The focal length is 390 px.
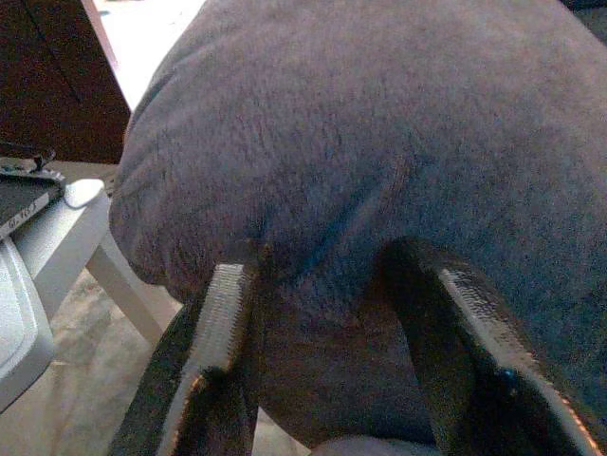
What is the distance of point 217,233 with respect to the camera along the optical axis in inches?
4.52

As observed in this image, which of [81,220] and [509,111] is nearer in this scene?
[509,111]

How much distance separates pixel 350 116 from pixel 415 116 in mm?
19

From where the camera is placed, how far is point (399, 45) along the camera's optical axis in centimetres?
12.4

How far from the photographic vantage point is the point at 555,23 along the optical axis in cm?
15.2

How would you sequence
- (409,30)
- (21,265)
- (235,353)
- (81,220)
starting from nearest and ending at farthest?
1. (235,353)
2. (409,30)
3. (21,265)
4. (81,220)

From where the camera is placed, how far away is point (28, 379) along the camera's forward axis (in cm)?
27.5

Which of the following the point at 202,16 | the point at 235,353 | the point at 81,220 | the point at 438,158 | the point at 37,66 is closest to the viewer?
the point at 235,353

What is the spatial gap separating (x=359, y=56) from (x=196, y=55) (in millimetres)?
62

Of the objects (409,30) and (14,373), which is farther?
(14,373)

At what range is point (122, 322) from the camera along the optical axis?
72.3 cm

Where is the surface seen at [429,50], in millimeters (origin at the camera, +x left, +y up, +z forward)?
(-39, 55, 122)

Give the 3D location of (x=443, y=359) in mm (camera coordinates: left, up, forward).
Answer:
(-25, -25, 70)

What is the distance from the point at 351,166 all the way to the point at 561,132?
6.3cm

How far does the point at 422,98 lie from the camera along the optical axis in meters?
0.111

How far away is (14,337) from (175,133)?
9.77 inches

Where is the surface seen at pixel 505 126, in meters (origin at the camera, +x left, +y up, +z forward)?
(-0.057, 0.028, 0.109)

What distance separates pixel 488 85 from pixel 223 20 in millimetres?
105

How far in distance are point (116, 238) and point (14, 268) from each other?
261 mm

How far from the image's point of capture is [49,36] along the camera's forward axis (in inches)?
31.05

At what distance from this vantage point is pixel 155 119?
5.32 inches

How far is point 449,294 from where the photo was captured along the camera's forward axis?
0.069 metres

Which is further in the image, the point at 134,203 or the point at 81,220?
the point at 81,220
